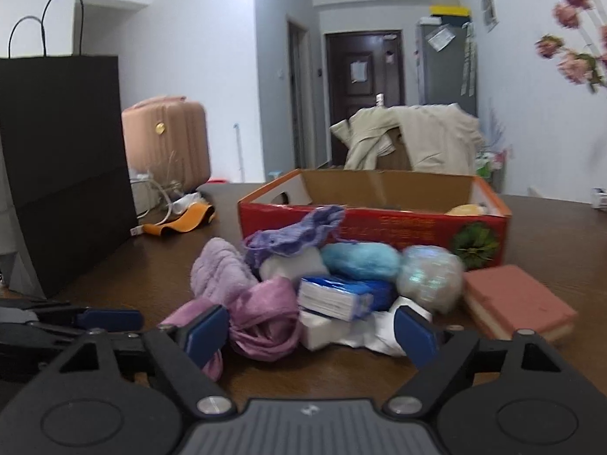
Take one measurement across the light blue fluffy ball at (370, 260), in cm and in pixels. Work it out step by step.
Physical span ≈ 7.2 cm
Edge pixels: (323, 259), (400, 262)
Span in the image = √((400 − 323)² + (262 − 259)²) = 77 px
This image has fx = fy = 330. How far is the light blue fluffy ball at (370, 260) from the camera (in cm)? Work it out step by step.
Distance from the camera = focal length × physical span ÷ span in the image = 330 × 7.2 ÷ 77 = 30.9 cm
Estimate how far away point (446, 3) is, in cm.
273.1
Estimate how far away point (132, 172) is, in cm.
62.6
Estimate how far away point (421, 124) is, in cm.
111.5
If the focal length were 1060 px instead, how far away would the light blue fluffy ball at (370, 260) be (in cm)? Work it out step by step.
Distance from the camera = focal length × physical span ÷ span in the image = 1060 × 7.2 ÷ 77 = 99.1 cm
